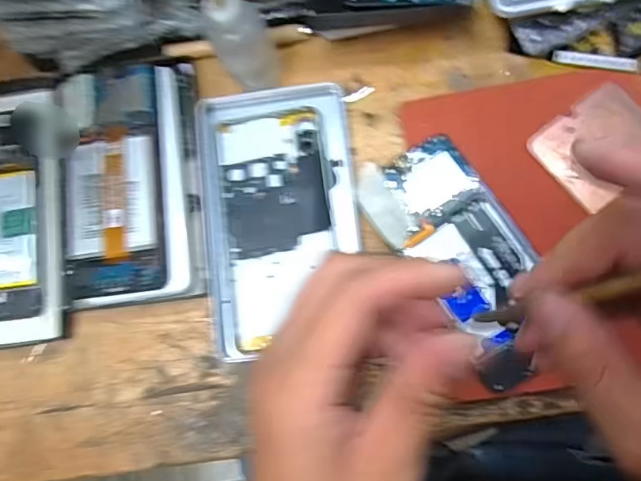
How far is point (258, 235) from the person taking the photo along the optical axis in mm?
346

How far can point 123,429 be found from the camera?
0.334 m

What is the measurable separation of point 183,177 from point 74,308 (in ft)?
0.375

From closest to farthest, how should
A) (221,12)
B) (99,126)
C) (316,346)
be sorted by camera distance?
(316,346), (221,12), (99,126)

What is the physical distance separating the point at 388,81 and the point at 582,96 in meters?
0.129

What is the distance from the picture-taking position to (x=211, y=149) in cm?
35.5

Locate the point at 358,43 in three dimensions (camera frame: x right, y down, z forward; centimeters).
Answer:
(2.7, -14.0, 37.0)

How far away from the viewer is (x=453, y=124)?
13.65 inches

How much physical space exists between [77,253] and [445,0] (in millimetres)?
286

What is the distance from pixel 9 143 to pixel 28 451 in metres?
0.216

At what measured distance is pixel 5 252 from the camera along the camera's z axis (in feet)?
1.156

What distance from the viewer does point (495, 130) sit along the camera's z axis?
0.342m

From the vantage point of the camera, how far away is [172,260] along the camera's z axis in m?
0.336

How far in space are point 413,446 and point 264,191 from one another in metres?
0.215

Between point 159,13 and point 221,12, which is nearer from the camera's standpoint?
point 221,12

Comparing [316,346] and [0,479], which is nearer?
[316,346]

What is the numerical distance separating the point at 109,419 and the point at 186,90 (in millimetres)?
234

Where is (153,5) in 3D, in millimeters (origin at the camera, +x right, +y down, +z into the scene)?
(-111, -155, 343)

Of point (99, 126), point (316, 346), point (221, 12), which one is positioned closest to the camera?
point (316, 346)

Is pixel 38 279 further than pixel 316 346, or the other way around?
pixel 38 279

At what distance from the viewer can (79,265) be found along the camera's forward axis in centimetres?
33.8

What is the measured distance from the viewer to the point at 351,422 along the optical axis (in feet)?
0.576

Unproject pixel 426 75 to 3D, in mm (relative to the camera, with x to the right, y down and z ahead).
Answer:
(75, -115, 361)
